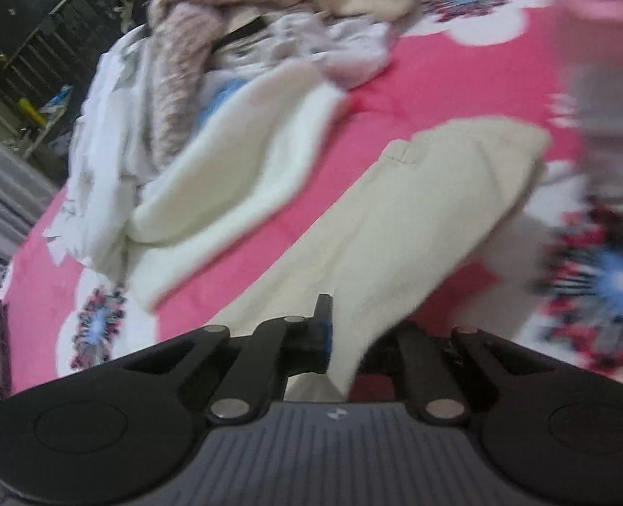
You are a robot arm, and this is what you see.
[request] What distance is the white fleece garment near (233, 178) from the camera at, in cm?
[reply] 28.3
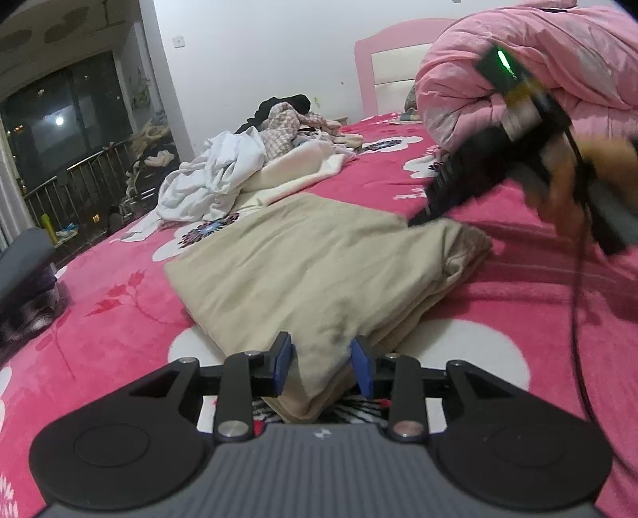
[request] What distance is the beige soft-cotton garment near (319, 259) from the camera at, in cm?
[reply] 23.6
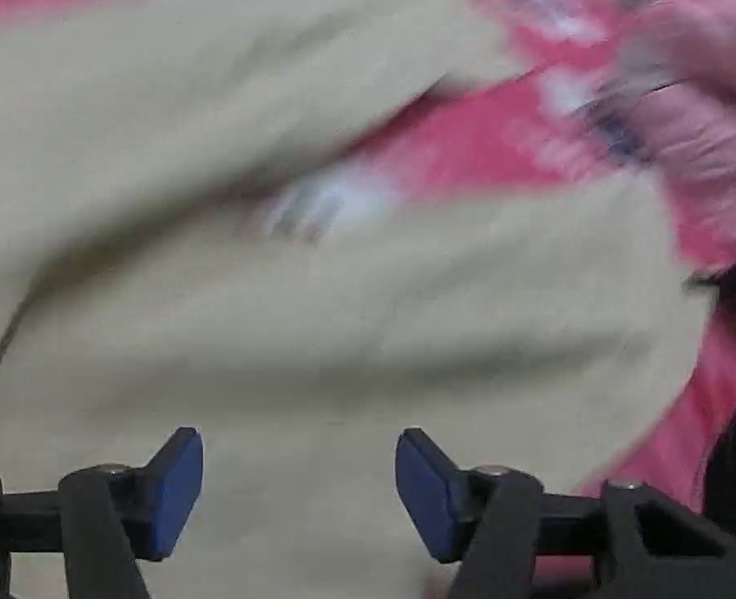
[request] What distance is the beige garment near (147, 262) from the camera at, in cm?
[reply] 27.3
